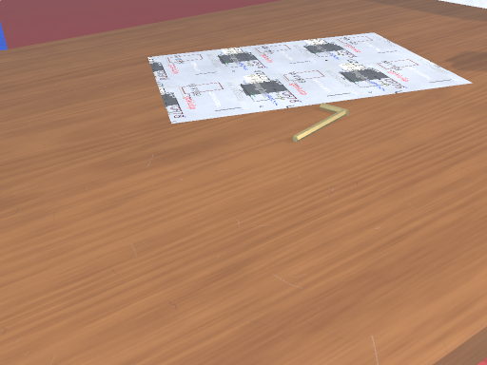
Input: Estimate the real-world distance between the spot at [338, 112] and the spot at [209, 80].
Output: About 6.3 inches.
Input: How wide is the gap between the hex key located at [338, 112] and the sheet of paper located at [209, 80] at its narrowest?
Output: About 0.4 inches.
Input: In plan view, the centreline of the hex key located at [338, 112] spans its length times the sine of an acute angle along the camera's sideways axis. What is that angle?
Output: About 44°.
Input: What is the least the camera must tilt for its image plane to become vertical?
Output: About 30°.
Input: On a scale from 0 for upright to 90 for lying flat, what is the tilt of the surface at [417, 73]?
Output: About 90°.
